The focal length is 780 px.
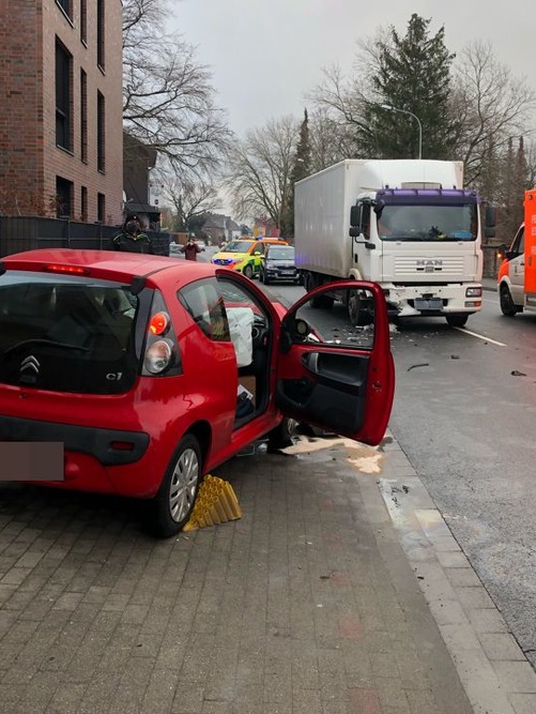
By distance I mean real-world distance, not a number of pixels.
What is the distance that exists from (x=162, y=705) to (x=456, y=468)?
3.72 metres

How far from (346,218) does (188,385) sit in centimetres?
1242

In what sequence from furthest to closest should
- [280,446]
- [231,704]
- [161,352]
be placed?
[280,446], [161,352], [231,704]

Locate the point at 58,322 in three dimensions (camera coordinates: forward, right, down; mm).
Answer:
(4241, -1129, -187)

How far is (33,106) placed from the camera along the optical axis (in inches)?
575

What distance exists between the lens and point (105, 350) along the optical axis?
4.15 metres

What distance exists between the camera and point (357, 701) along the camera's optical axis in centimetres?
290

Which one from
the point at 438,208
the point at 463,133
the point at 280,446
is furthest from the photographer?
the point at 463,133

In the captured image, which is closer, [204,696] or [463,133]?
[204,696]

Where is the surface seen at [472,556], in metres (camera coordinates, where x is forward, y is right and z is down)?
(4.34, 1.13, 1.10)

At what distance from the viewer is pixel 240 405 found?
5567 millimetres

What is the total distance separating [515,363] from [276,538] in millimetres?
6900

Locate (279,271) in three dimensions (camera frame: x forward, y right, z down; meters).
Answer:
(30.23, 0.46, -3.34)

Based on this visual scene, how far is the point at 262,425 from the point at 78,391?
1.83m

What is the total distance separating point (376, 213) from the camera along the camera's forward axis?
14.5 m

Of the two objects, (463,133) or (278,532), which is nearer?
(278,532)

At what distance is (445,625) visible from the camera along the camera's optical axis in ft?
11.5

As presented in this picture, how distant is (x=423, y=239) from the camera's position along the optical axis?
14452 mm

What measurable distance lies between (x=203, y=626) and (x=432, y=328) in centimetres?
1280

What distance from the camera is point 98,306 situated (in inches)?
167

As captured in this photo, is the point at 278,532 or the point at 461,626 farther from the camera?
the point at 278,532

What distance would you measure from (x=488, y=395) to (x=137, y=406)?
5308 millimetres

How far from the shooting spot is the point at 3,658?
316 centimetres
